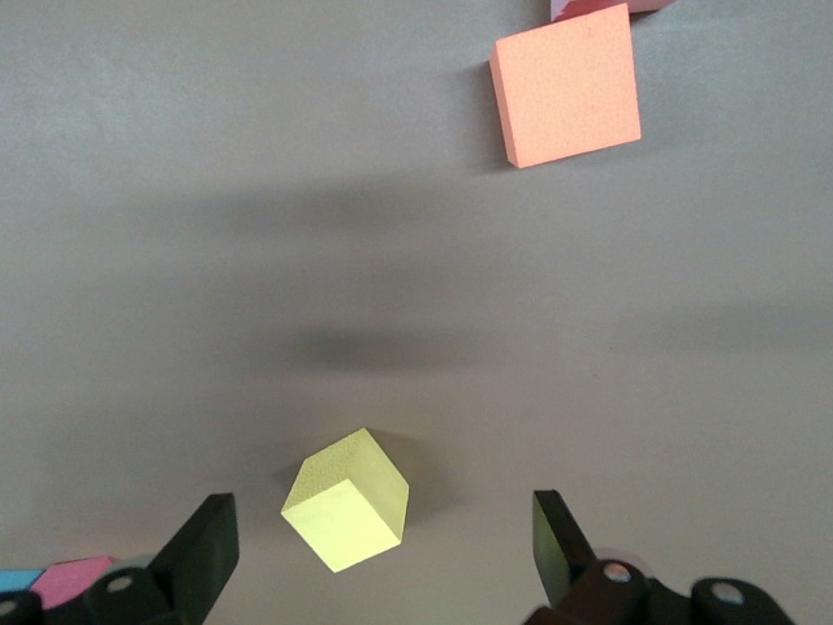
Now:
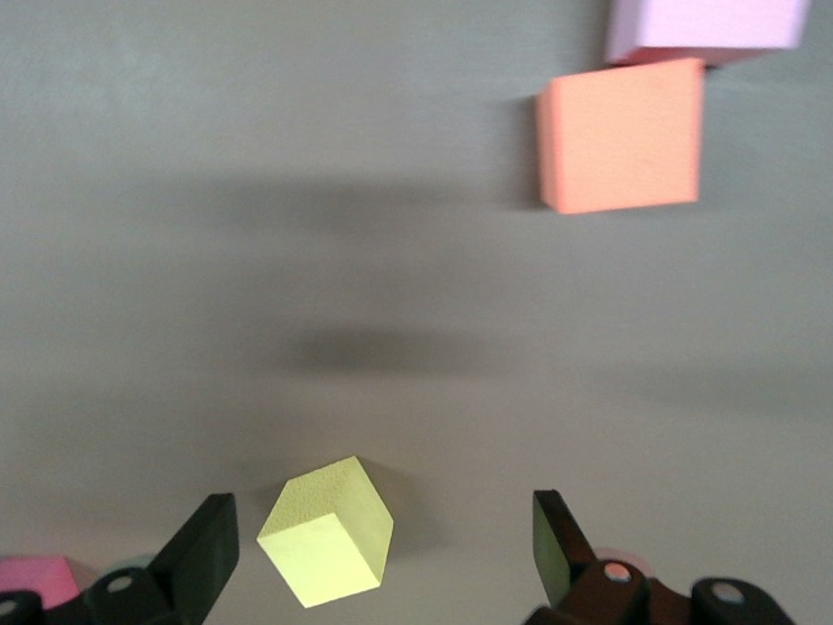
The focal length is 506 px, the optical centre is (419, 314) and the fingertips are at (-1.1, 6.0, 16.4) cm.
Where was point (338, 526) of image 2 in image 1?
[355, 492]
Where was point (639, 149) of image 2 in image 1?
[582, 97]
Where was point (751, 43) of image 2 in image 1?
out of view
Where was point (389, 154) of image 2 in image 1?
[359, 137]
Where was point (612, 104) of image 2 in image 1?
[551, 58]
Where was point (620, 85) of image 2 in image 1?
[555, 39]
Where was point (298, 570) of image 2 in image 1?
[323, 538]
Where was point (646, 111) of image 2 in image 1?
[583, 60]
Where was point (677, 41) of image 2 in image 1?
out of view
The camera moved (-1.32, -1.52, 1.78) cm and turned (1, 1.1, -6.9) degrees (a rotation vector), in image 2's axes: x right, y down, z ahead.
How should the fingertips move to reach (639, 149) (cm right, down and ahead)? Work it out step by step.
In image 1: (582, 97)
Lens distortion: small
Without the rotation = (582, 97) rotated by (-1, -1.1, 6.9) degrees = (594, 129)
Shift in x = 594 - 639 = -45 px
Pixels from centre = 594 - 419 = 175 px
Depth = (focal length * move right - pixels from centre * move ahead) / shift = (506 * (-1.32) - 175 * 1.78) / (-45) = (-667.92 - 311.5) / (-45) = -979.42 / (-45) = 21.8 cm
Right of the camera ≈ 9.6 cm
Down from the camera ≈ -7.2 cm
From the fingertips = (right, down, depth) - fingertips = (9.6, -7.2, 21.8) - (-1.1, 6.0, 16.4) = (10.7, -13.2, 5.4) cm
Would the fingertips close on that exact spot? no
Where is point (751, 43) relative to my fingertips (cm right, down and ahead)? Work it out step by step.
In image 1: out of view, so can't triangulate
Estimated depth ≈ 20.7 cm
Right of the camera ≈ 13.8 cm
Down from the camera ≈ -11.2 cm
From the fingertips = (right, down, depth) - fingertips = (13.8, -11.2, 20.7) - (-1.1, 6.0, 16.4) = (14.9, -17.2, 4.3) cm
Would the fingertips close on that exact spot? no
